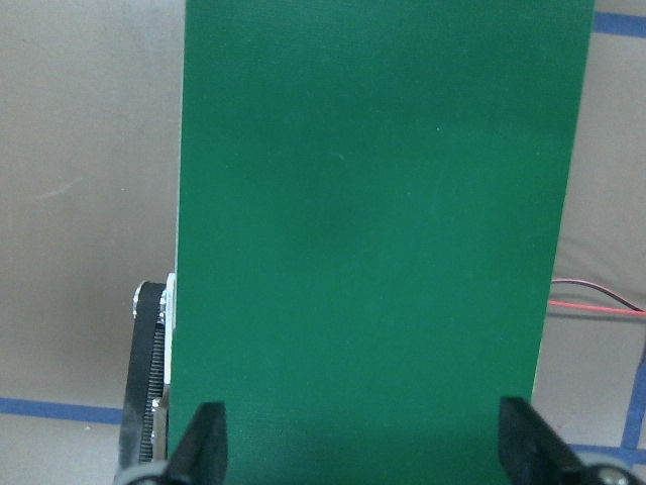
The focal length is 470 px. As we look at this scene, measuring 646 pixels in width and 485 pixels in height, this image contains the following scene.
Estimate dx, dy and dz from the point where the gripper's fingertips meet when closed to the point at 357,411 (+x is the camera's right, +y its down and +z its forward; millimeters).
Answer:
(2, 13, 35)

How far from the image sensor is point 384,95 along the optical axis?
0.173 metres

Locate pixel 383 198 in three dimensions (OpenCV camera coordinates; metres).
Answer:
(0.022, -0.017, 0.180)

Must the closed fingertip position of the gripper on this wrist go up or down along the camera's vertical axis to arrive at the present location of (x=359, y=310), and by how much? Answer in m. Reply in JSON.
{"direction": "up", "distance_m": 0.030}

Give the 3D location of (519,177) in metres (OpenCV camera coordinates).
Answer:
(0.073, -0.025, 0.178)

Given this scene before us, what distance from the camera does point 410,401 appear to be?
0.636 feet

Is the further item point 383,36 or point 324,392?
point 324,392

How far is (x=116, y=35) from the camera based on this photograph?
239 mm

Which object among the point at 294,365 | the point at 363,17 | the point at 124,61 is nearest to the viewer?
the point at 363,17

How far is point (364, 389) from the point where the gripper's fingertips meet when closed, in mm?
33

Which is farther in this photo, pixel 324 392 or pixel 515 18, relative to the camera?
pixel 324 392

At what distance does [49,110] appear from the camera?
0.804ft

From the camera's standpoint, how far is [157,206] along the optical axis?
0.253 meters

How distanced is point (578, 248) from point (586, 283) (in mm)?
21

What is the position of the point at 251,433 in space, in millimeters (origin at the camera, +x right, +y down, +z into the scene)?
(-31, 80, 196)

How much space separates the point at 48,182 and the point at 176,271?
0.120 meters

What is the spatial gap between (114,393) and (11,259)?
94mm

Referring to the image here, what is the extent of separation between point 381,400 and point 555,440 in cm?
8.5

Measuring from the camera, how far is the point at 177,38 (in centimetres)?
23.9

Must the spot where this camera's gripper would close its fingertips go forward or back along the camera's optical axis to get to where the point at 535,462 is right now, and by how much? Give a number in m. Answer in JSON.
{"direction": "back", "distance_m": 0.040}

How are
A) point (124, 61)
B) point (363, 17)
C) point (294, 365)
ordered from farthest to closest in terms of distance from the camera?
point (124, 61) → point (294, 365) → point (363, 17)

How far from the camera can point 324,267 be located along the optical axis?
0.604 feet

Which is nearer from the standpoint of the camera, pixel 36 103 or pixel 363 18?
pixel 363 18

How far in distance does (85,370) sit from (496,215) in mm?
237

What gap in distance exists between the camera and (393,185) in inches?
7.04

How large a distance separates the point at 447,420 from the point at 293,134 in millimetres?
132

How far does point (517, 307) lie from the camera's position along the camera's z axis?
186 mm
